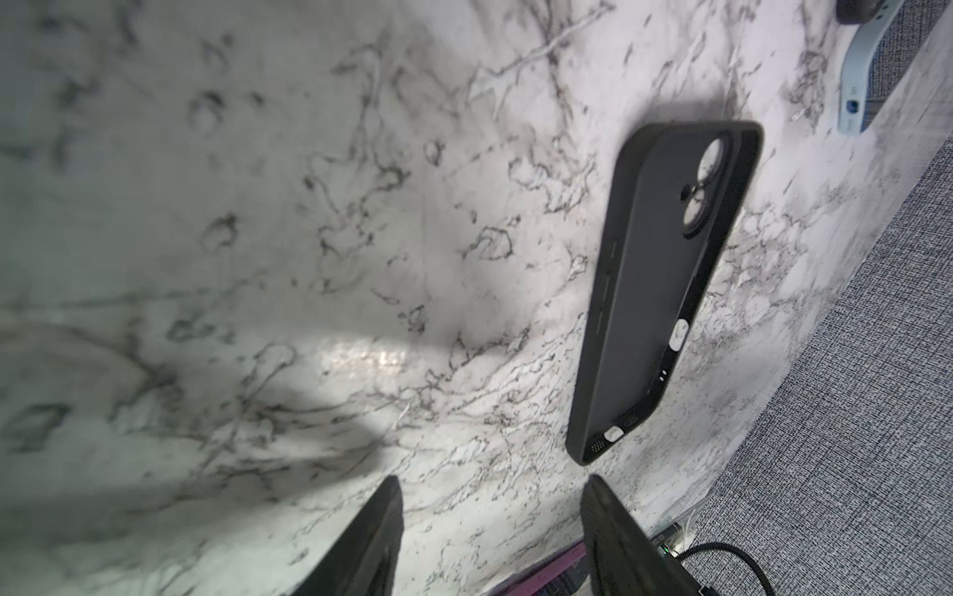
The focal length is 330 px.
The black phone case near x=656, y=259 would end up on which side, left or right, if the picture were turned through 180°? -> left
Between saying the marble near x=306, y=191 is on the photo's right and saying it is on the photo's left, which is accurate, the first or the second? -> the second
